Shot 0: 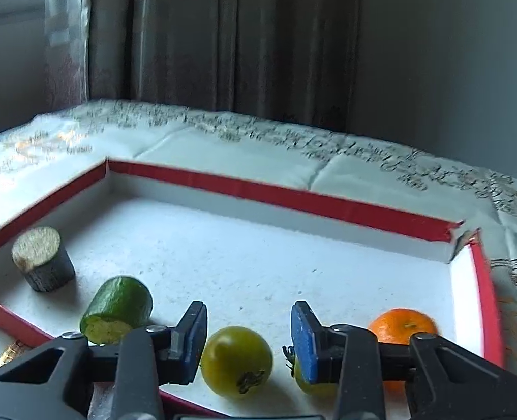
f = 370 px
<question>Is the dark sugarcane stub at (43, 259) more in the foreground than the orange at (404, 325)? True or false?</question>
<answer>false</answer>
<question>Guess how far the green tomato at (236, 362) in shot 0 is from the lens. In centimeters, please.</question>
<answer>14.9</answer>
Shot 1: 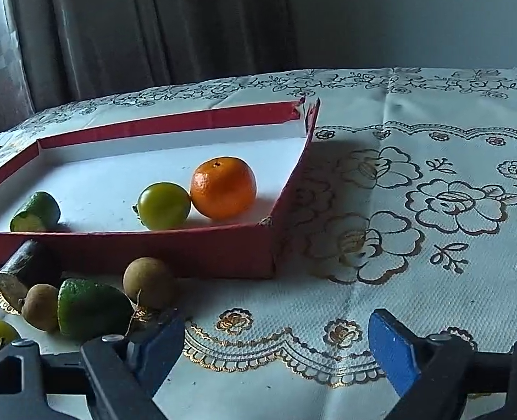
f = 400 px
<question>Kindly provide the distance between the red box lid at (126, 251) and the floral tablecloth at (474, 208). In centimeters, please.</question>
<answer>21.1</answer>
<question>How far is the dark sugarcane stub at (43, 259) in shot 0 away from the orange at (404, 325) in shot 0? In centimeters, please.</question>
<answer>20.7</answer>
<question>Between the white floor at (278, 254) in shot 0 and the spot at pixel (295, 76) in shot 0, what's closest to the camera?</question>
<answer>white floor at (278, 254) in shot 0</answer>
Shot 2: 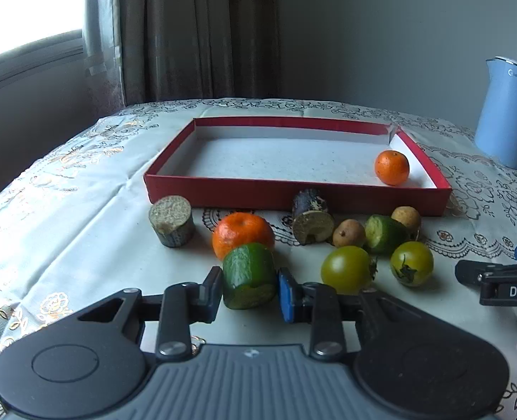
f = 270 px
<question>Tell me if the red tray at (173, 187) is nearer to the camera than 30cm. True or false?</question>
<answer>true</answer>
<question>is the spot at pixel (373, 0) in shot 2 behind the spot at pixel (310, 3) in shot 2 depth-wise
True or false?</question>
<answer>false</answer>
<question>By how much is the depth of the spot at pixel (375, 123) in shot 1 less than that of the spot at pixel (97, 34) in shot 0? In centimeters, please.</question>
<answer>26.1</answer>
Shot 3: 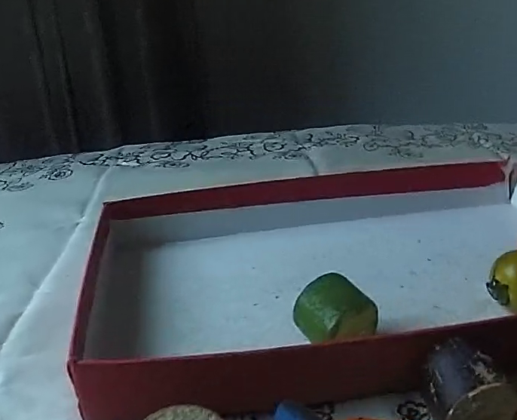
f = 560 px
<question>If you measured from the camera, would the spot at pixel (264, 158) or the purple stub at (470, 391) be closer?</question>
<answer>purple stub at (470, 391)</answer>
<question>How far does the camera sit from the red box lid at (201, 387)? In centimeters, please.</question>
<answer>20.8</answer>
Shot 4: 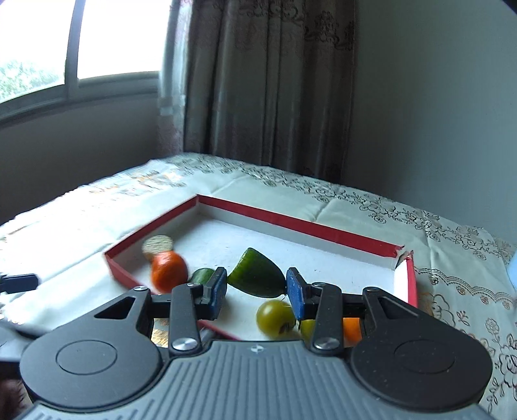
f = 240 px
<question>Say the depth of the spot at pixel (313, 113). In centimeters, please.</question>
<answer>104.5</answer>
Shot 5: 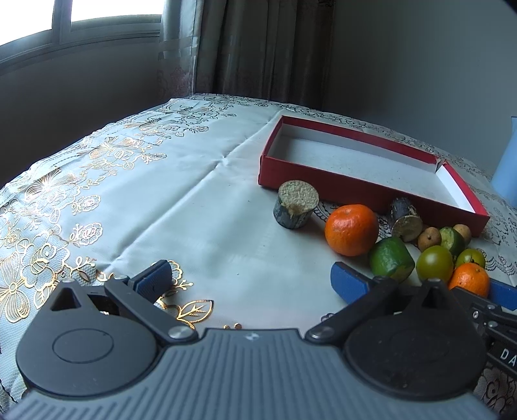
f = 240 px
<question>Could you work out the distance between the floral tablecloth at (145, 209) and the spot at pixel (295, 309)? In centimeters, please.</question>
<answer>15.6</answer>
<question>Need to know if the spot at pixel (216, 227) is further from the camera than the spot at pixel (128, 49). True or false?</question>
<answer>false</answer>
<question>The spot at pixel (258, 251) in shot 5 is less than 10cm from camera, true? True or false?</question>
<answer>false</answer>
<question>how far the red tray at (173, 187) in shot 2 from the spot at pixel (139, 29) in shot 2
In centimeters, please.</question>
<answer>66.9</answer>
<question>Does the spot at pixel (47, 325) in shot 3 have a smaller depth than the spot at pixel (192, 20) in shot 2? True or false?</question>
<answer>true</answer>
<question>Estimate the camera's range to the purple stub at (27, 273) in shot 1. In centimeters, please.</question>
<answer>21.5</answer>
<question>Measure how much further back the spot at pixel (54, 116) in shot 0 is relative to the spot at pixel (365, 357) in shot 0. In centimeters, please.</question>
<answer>49.4</answer>
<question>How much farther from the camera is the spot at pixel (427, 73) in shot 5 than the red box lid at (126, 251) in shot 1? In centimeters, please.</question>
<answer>56.2</answer>
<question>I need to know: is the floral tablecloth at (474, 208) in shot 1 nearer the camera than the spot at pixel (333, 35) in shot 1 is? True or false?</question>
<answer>true</answer>
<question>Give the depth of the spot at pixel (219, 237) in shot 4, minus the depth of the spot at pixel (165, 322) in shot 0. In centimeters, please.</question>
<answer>11.6</answer>
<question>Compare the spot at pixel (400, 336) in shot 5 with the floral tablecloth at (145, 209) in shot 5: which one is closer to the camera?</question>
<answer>spot at pixel (400, 336) in shot 5</answer>
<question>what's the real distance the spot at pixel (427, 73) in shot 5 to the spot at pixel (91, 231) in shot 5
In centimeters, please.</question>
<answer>132.2</answer>
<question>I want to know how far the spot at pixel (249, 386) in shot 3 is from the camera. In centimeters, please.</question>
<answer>21.2</answer>
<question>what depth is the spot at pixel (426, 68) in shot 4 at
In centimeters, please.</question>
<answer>70.1</answer>
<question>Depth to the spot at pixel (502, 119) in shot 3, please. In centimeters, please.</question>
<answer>114.8</answer>
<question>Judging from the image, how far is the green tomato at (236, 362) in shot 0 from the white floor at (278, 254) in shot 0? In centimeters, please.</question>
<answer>13.0</answer>
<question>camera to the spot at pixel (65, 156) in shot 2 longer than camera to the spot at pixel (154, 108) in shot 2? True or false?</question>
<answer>false</answer>
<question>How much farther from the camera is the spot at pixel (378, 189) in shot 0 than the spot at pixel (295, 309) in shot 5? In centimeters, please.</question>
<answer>24.5</answer>
